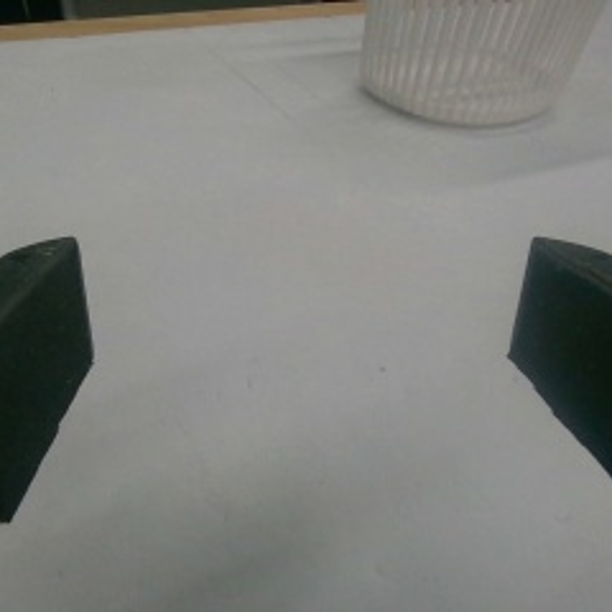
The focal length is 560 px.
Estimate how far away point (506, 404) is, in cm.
16.7
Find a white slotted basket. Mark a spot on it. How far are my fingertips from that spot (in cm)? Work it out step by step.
Where the fingertips would meet: pixel (300, 282), depth ~ 10.8 cm
White slotted basket: pixel (467, 59), depth ~ 27.8 cm
Forward = object depth - fingertip depth = 27.8 - 10.8 = 17.0 cm
Right of the fingertips ~ 9.2 cm
Down from the fingertips ~ -12.0 cm
Distance = sqrt(forward**2 + right**2 + down**2) = sqrt(17.0**2 + 9.2**2 + (-12.0)**2) = 22.8 cm
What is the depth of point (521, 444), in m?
0.157
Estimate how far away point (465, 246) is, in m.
0.226
